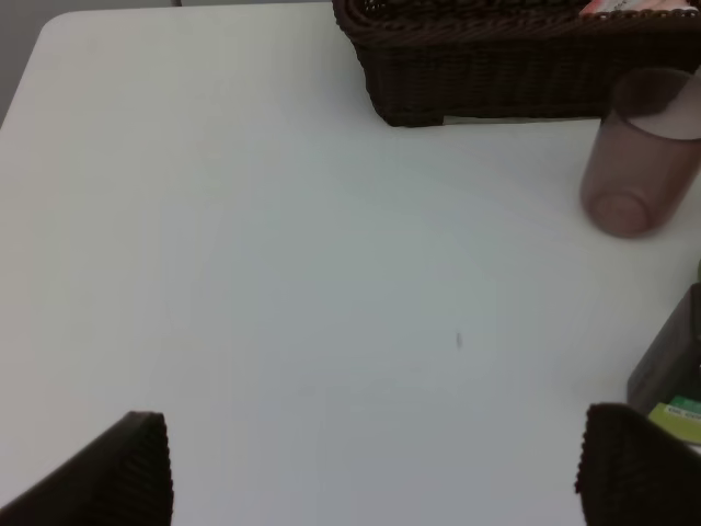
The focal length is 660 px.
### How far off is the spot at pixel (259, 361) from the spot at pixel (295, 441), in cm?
Best guess: 6.1 centimetres.

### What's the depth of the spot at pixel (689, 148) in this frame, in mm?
Its depth is about 407 millimetres.

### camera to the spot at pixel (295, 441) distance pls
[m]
Its depth is about 0.403 metres.

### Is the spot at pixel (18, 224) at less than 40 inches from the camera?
Yes.

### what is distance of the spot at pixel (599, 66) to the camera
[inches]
About 19.9 inches.

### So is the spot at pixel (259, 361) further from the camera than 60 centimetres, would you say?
No.

